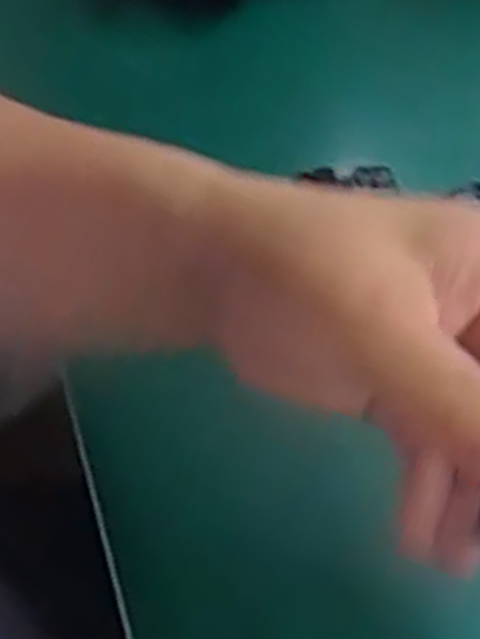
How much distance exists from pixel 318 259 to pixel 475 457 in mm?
62

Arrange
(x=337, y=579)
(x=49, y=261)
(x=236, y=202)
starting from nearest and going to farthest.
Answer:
1. (x=236, y=202)
2. (x=49, y=261)
3. (x=337, y=579)

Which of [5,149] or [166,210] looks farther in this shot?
[5,149]

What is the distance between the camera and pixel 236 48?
71.7cm

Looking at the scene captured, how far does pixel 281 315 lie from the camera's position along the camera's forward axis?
0.27m

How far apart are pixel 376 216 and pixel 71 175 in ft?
0.35

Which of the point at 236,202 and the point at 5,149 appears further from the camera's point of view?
the point at 5,149

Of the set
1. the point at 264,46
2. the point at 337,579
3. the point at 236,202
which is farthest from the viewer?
the point at 264,46

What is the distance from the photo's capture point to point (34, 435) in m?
0.54

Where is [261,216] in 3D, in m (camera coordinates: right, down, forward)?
(0.006, -0.028, 0.283)

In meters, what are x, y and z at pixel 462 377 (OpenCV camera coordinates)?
(0.053, 0.014, 0.246)

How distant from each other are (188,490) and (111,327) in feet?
0.28

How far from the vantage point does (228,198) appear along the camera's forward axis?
293 mm

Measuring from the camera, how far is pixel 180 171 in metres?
0.31

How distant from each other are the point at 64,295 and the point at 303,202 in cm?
9.3

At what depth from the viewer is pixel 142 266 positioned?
0.31 meters

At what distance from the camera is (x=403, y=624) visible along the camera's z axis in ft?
1.20

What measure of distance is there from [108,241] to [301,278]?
0.255 feet

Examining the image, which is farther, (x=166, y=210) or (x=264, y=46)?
(x=264, y=46)

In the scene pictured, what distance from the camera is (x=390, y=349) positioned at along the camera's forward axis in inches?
9.86

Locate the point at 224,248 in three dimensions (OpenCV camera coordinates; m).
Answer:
(-0.004, -0.020, 0.287)

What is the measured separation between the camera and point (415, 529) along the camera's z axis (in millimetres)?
281

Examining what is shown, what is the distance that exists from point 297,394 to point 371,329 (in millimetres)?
65
